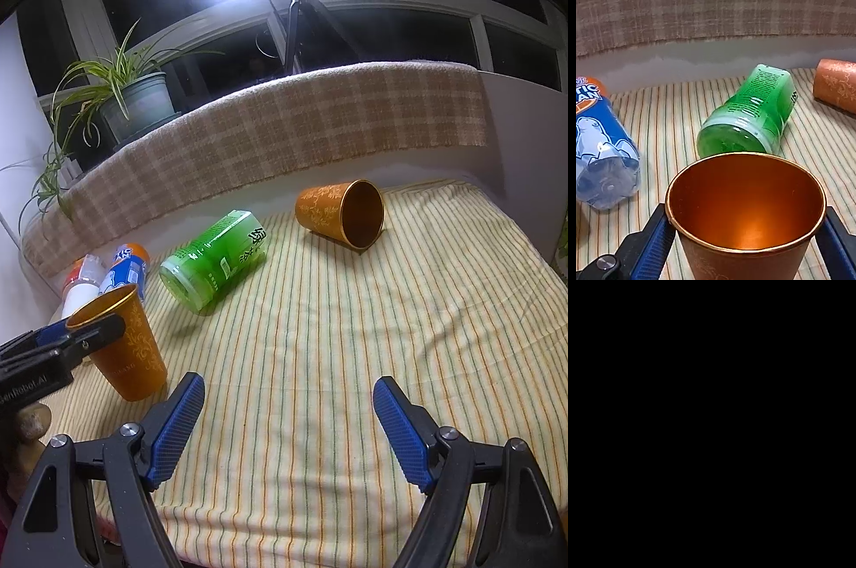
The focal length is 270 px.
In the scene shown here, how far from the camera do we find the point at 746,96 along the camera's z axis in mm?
235

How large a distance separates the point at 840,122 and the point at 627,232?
265 mm

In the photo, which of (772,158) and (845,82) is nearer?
(772,158)

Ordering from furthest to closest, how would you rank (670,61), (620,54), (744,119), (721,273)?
(670,61)
(620,54)
(744,119)
(721,273)

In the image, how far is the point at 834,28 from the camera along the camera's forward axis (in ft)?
1.12

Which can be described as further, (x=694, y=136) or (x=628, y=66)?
(x=628, y=66)

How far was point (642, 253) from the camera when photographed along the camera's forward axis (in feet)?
0.28

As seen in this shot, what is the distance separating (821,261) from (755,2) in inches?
11.41

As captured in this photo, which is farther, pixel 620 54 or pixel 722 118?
pixel 620 54

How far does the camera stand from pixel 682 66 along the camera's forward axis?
0.34 meters

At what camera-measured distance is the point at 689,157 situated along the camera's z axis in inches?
10.33

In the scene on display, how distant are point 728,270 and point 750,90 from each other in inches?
7.02

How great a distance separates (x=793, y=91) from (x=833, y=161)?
8.5cm

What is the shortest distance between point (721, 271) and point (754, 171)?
0.197ft

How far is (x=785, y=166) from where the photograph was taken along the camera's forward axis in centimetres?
13.2

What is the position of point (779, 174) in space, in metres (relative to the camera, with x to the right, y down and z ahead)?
(0.033, 0.018, 0.135)

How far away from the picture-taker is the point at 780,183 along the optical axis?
0.445 ft

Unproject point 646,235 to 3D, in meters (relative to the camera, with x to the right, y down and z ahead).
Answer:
(-0.026, 0.036, 0.094)

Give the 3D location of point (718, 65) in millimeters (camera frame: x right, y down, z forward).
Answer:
(3, -100, 349)

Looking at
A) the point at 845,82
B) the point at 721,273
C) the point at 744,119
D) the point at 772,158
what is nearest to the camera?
the point at 721,273

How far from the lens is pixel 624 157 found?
192 millimetres

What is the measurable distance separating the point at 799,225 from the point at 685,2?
0.864 feet

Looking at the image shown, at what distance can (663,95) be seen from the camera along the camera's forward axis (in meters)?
0.34
